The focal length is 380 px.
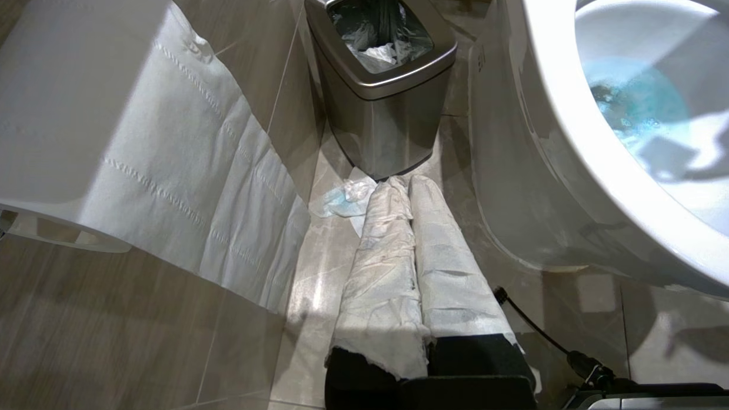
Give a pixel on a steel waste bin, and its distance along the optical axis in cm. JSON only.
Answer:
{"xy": [381, 82], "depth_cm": 52.6}

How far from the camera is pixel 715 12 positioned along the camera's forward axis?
0.481 metres

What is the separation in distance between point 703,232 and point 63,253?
46.7 centimetres

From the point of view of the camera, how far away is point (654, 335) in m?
0.667

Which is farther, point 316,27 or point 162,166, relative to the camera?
point 316,27

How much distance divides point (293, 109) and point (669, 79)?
56.2cm

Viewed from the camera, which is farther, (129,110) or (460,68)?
(460,68)

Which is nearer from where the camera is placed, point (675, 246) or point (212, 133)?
point (212, 133)

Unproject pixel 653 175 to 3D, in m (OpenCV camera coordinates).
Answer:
(0.383, -0.039, 0.492)

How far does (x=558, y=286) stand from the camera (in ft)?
2.319

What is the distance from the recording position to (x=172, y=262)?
6.88 inches

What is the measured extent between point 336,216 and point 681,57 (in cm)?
60.4

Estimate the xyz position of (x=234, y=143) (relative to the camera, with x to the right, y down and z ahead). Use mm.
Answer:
(-74, -35, 218)

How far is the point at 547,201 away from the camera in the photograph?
0.517 meters

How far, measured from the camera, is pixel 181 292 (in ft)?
1.168

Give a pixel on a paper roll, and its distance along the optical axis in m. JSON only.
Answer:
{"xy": [98, 129], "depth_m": 0.137}

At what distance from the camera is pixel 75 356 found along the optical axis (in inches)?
9.55

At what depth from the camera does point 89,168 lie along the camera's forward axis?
0.132 metres

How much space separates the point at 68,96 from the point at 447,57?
498 millimetres
